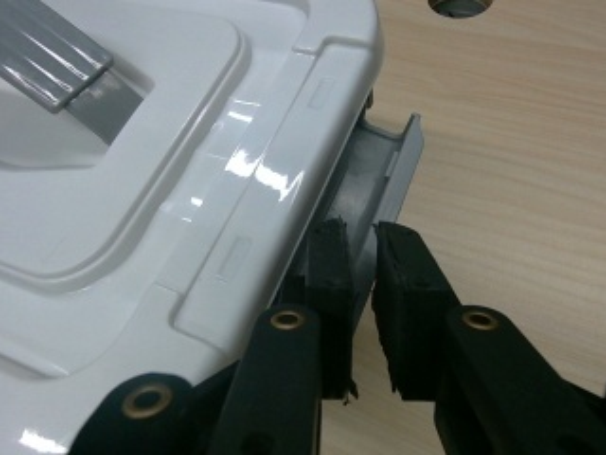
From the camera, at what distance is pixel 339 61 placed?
0.322 ft

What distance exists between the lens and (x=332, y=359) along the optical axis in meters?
0.074

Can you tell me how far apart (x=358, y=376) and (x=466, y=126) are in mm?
169

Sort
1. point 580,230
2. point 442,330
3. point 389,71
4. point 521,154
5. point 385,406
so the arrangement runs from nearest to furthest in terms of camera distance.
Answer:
point 442,330 → point 385,406 → point 580,230 → point 521,154 → point 389,71

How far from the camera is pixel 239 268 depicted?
3.13 inches

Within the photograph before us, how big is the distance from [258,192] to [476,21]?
0.295 metres

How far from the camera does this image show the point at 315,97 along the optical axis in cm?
9.5

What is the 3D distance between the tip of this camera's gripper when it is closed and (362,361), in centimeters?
11.1

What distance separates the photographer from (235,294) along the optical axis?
0.254ft

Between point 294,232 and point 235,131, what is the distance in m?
0.032

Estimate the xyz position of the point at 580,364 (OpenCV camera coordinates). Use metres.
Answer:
(0.130, 0.064, 0.184)

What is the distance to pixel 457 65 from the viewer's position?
283mm

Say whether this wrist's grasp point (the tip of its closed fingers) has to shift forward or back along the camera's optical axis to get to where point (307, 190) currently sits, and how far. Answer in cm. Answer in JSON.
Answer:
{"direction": "back", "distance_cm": 2.5}

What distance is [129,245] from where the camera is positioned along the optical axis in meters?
0.090

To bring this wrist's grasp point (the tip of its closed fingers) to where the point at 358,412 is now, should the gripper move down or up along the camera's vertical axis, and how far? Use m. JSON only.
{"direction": "down", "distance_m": 0.081}

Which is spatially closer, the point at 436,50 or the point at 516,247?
the point at 516,247

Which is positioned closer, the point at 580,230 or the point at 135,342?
the point at 135,342

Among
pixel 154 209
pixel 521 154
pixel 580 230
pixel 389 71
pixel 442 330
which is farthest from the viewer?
pixel 389 71

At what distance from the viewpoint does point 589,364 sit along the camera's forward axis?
0.602 ft

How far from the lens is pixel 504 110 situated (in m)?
0.258

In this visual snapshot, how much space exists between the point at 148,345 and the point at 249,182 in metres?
0.037

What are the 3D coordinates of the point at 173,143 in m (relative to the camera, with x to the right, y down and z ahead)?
(-0.030, -0.020, 0.097)

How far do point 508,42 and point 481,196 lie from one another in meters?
0.132

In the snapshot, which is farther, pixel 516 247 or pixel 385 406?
pixel 516 247

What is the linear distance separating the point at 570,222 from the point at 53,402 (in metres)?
0.240

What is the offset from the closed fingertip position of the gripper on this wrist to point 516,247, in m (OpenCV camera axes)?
(0.100, 0.004, 0.104)

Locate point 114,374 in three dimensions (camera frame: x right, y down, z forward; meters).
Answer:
(-0.033, 0.026, 0.073)
